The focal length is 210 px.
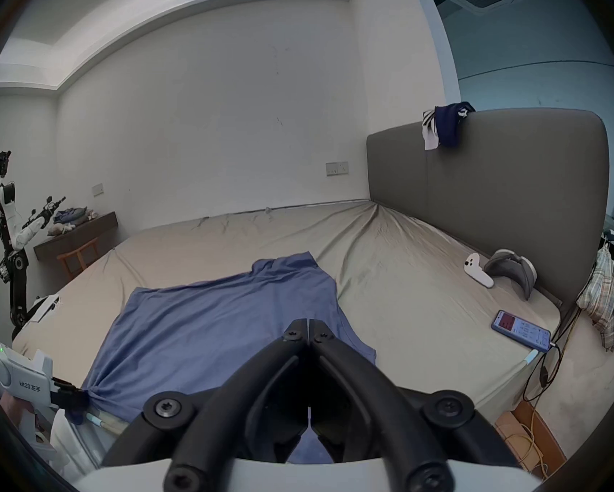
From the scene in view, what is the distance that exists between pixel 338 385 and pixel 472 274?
62.6 centimetres

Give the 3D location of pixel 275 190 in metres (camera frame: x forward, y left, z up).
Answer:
(1.476, 0.239, 0.412)

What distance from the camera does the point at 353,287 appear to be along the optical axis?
53.4 centimetres

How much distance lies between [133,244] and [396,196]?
5.779 feet

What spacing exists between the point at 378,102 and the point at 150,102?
1.756 m

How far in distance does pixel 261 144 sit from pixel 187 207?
76.3cm

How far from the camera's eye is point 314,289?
534mm

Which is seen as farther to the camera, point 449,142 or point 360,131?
point 360,131

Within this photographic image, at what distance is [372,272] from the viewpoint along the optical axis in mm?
586

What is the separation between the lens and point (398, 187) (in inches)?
42.21

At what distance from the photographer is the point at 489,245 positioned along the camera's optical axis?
0.512 m

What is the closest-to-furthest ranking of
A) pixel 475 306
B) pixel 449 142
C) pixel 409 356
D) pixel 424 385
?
pixel 424 385 → pixel 409 356 → pixel 475 306 → pixel 449 142

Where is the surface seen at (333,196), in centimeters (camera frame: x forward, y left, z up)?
(155.4, -20.4, 38.0)

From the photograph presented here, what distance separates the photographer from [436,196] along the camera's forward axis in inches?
29.73

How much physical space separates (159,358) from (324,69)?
1816 millimetres

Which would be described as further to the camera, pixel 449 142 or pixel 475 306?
pixel 449 142

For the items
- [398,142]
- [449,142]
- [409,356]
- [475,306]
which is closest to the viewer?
[409,356]

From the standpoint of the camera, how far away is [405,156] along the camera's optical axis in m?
0.921

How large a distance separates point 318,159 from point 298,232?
74.2cm

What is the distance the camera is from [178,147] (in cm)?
123.2

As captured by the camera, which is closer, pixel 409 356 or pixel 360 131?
pixel 409 356

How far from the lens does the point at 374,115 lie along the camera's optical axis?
124.3 centimetres

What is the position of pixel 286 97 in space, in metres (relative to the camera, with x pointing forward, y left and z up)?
(1.213, 0.147, 1.065)
